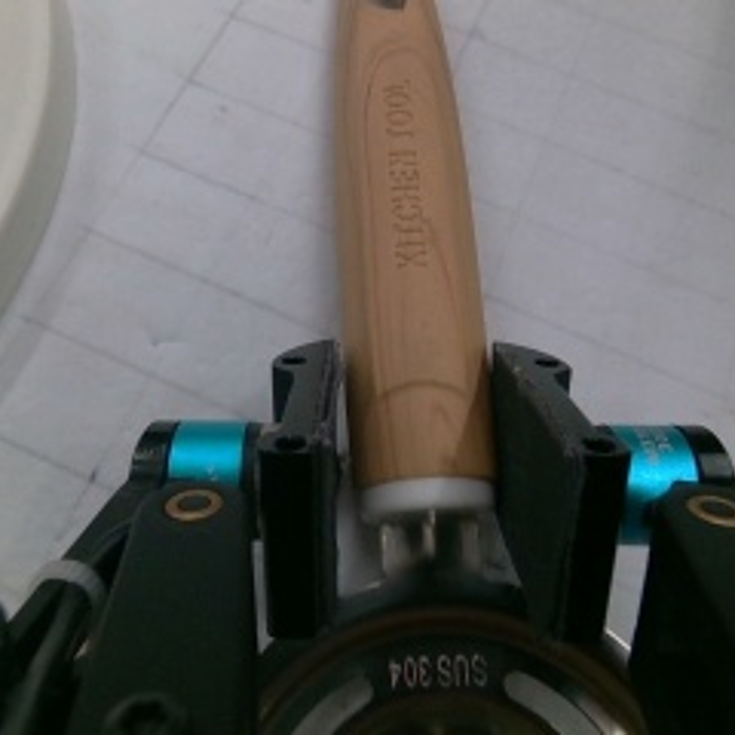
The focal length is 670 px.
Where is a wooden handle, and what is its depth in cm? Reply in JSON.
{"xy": [408, 267], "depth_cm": 9.3}
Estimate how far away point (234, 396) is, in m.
0.113
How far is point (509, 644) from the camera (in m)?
0.078
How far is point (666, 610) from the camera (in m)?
0.063
